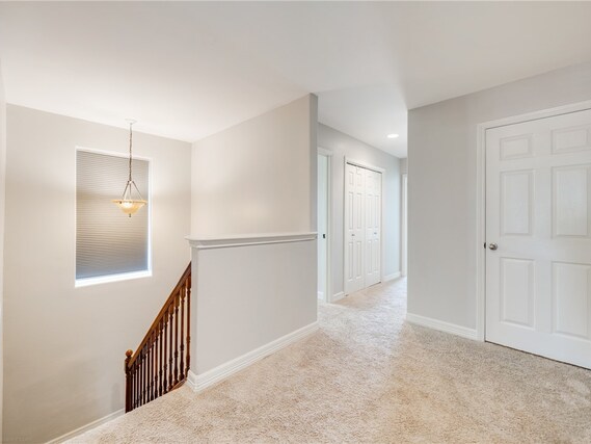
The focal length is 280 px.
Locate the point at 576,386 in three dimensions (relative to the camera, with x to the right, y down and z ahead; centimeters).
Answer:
(188, 110, 177)

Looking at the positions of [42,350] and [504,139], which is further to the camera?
[42,350]

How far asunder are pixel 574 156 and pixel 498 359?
1683 millimetres

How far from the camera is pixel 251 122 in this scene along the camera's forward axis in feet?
11.2

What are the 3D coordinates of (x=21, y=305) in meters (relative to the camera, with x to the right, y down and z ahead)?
(-2.94, 0.89, 3.12)

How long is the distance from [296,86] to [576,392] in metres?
3.09

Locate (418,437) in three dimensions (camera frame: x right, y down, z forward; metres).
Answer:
(0.64, 1.11, 1.41)

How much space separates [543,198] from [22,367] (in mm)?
5338

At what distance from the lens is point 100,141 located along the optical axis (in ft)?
12.2

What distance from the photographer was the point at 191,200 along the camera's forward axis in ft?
15.2

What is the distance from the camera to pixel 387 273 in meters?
5.01

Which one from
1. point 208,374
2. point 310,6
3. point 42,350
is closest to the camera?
point 310,6

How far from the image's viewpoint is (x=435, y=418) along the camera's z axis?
5.02ft

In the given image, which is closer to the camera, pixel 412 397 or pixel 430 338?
pixel 412 397

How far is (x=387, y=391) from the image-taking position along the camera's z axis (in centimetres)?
178

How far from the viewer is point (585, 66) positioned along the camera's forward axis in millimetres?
1971

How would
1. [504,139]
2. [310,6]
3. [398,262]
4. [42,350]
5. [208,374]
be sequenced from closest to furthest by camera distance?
[310,6] < [208,374] < [504,139] < [42,350] < [398,262]

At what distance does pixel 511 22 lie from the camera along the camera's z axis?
1.63m

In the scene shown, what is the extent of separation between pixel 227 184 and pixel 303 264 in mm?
1805

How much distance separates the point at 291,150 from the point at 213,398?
221 centimetres

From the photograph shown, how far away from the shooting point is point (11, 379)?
3.06 metres

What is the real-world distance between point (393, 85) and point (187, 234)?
368cm

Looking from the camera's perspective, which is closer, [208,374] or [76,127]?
[208,374]
